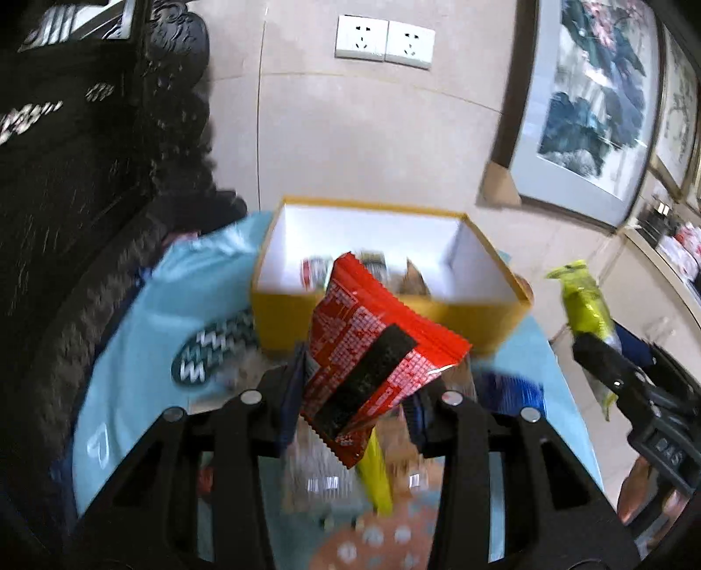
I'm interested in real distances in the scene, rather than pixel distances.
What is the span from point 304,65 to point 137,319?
490mm

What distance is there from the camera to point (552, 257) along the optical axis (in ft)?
2.178

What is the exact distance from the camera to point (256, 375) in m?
0.277

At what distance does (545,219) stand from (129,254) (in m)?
0.921

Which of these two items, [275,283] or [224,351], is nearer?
[224,351]

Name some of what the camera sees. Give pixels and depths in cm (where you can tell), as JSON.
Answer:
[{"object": "orange dotted packet", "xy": [377, 539]}, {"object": "red snack packet", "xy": [373, 351], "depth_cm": 8.7}, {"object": "light blue cloth", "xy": [145, 333], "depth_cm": 30.0}, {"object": "yellow box", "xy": [495, 322], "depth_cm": 28.1}]

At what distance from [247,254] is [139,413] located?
1.027 ft

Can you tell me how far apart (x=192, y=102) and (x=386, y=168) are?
0.372m

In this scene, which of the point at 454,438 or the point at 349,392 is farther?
the point at 349,392

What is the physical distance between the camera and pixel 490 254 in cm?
36.3

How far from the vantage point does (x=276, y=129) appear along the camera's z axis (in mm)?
421

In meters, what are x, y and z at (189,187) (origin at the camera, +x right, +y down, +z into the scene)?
(-0.281, -0.160, 0.392)

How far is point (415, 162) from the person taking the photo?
48.2cm

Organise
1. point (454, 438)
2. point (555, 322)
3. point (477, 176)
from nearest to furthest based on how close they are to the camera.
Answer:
point (454, 438) → point (477, 176) → point (555, 322)

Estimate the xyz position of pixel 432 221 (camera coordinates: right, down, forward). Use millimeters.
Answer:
(142, -99, 441)

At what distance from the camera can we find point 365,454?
0.677 feet

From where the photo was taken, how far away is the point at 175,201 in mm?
402

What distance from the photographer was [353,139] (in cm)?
44.6
